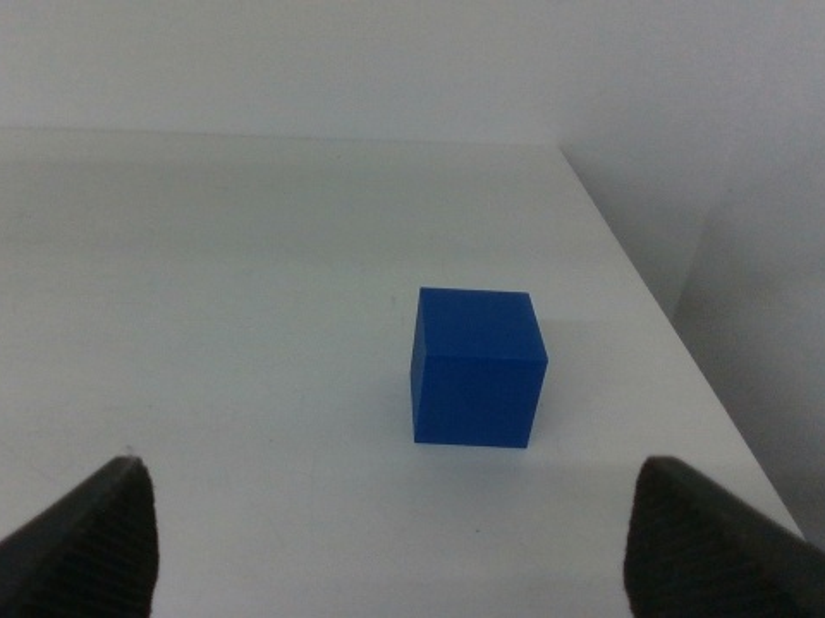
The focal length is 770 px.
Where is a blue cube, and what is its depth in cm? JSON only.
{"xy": [478, 364], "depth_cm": 30.6}
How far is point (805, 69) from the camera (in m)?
0.54
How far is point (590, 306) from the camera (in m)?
0.43
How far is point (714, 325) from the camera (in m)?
0.66
